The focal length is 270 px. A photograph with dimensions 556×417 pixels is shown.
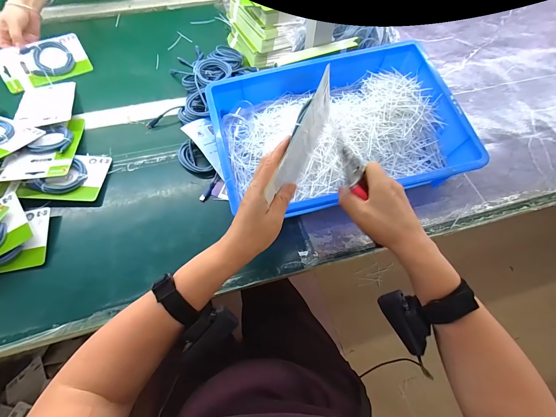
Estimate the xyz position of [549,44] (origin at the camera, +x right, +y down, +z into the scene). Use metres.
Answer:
(0.745, -0.450, 0.743)

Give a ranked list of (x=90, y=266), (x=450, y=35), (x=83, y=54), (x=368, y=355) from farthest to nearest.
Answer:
(x=368, y=355), (x=450, y=35), (x=83, y=54), (x=90, y=266)

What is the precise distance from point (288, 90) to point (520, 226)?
1730mm

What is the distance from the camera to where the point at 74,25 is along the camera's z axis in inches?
29.12

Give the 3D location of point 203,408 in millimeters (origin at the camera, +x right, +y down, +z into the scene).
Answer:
(-103, 278, 377)

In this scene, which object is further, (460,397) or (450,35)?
(450,35)

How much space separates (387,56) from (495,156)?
29.7 centimetres

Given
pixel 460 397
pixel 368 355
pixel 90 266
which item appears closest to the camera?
pixel 460 397

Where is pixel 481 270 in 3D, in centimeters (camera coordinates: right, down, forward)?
(128.9, 39.0, 171.5)

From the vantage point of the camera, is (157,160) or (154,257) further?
(157,160)

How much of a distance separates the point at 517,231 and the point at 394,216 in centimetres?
177.3

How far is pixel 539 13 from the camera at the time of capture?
0.829 metres

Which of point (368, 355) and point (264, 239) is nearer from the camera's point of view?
point (264, 239)

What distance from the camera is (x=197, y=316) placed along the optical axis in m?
0.314

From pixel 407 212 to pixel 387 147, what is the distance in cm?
22.3

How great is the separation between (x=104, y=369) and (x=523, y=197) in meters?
0.701

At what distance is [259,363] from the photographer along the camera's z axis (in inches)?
16.50

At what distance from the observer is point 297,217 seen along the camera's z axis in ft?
1.583

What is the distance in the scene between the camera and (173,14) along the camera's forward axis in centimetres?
80.3

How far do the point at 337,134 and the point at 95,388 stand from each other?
1.540 feet

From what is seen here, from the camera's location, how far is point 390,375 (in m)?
1.012

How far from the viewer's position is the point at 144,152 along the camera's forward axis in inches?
21.57

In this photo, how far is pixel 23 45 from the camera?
0.628 metres
